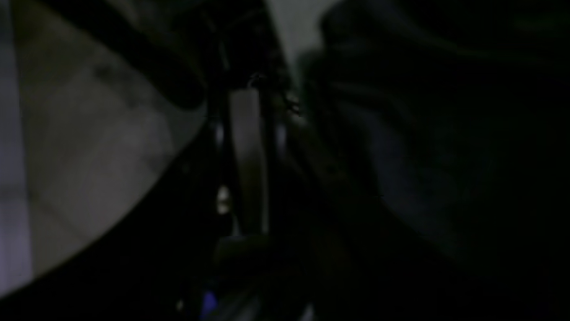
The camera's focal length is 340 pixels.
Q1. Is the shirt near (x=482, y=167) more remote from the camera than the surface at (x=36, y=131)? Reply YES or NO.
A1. NO

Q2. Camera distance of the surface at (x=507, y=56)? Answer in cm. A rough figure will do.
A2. Around 17 centimetres.

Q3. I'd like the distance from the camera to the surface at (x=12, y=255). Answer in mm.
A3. Looks like 887 millimetres.

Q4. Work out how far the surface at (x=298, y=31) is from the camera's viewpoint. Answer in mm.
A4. It's about 192 millimetres away.

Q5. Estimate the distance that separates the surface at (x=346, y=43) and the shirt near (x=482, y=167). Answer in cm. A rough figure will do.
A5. My estimate is 9 centimetres.

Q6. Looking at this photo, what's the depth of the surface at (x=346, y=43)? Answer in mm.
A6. Looks like 188 millimetres.

